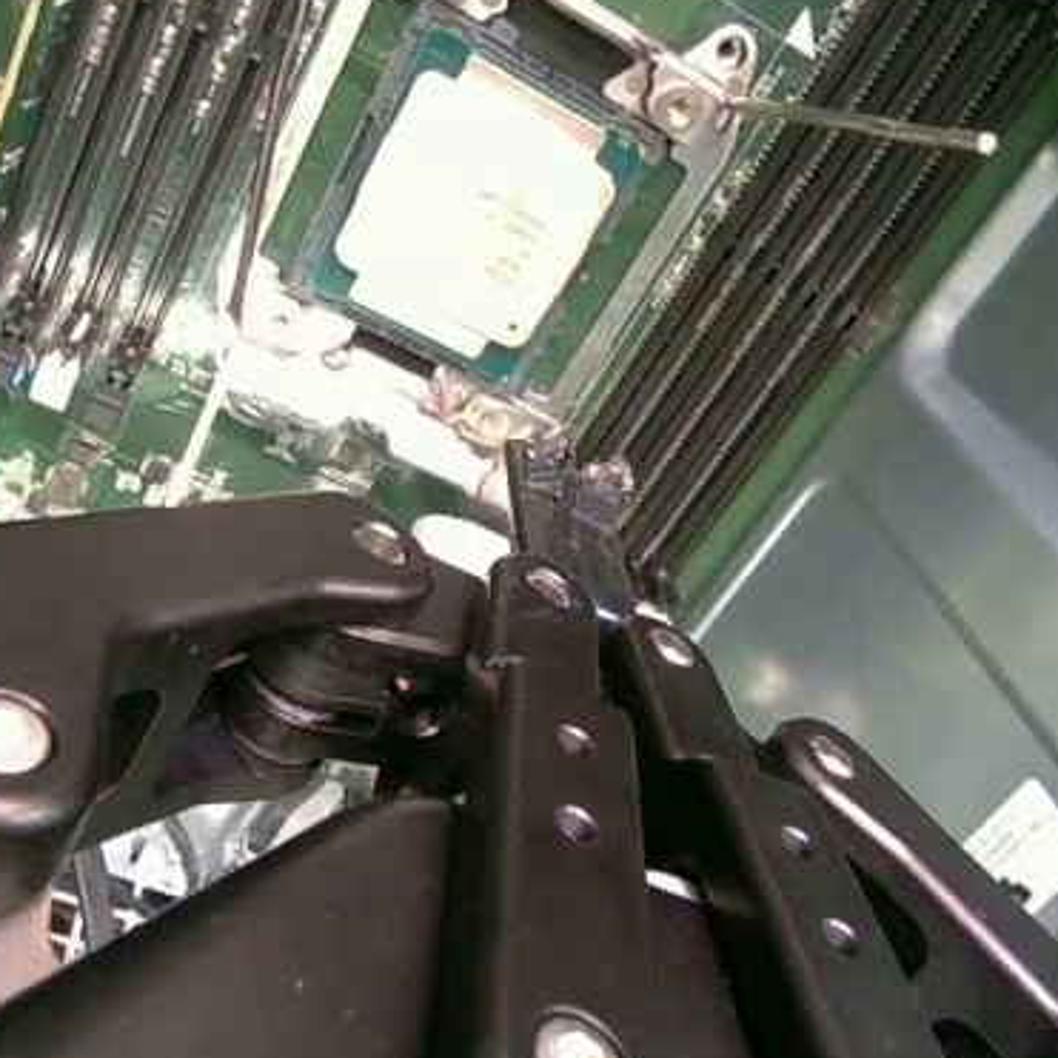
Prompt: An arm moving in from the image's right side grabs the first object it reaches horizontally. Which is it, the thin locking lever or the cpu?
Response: The thin locking lever.

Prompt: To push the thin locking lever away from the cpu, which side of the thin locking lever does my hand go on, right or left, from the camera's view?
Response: Left.

